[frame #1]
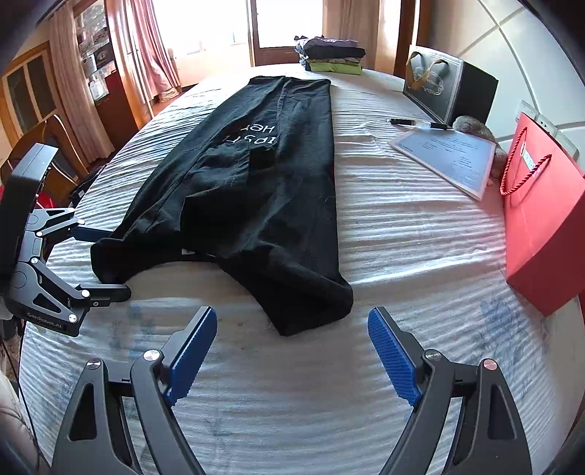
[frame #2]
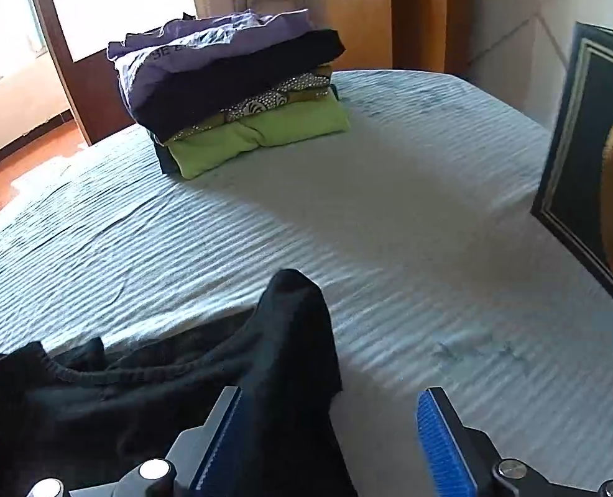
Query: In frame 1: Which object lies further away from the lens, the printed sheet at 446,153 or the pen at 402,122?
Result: The pen.
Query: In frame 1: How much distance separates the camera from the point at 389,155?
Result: Roughly 27.4 centimeters.
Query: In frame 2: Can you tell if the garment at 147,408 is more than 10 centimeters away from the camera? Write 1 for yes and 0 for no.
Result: 1
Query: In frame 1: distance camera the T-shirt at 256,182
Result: Roughly 21.5 centimeters.
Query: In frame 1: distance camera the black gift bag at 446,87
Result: Roughly 30.4 centimeters.
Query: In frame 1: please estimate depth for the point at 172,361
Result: Roughly 6.6 centimeters.
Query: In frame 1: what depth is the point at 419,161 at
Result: Roughly 26.9 centimeters.
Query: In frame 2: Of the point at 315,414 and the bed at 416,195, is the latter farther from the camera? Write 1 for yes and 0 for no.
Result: 1
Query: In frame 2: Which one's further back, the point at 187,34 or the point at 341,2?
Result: The point at 341,2.
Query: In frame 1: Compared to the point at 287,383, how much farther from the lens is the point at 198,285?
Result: Roughly 4.4 centimeters.
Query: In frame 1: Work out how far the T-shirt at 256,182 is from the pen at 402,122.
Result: Roughly 32.7 centimeters.
